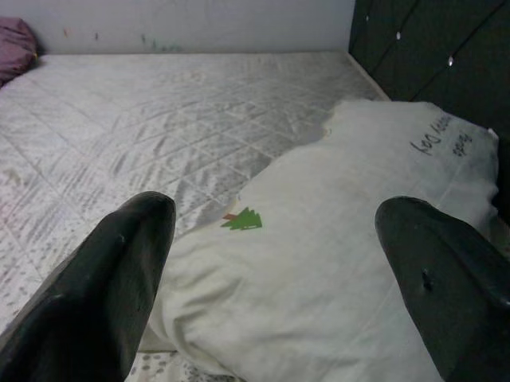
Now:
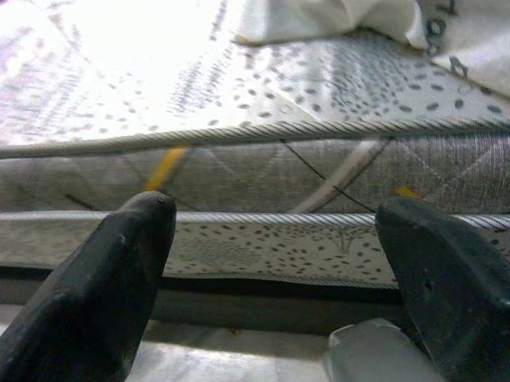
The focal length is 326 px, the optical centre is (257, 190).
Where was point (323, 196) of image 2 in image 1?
out of view
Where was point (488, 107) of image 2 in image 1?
out of view
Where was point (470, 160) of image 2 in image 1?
out of view
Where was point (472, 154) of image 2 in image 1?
out of view
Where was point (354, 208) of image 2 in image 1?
out of view
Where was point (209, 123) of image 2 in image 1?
out of view
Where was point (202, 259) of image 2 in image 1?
out of view
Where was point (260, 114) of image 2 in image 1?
out of view
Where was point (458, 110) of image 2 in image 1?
out of view
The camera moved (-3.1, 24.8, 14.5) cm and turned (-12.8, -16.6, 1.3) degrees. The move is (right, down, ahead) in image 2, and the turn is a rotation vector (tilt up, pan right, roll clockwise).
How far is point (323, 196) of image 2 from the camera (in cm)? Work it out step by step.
Match in image 1: out of view, so can't triangulate
Estimated depth: about 23.8 cm
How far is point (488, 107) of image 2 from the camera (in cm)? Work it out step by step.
Match in image 1: out of view, so can't triangulate
Estimated depth: about 19.5 cm
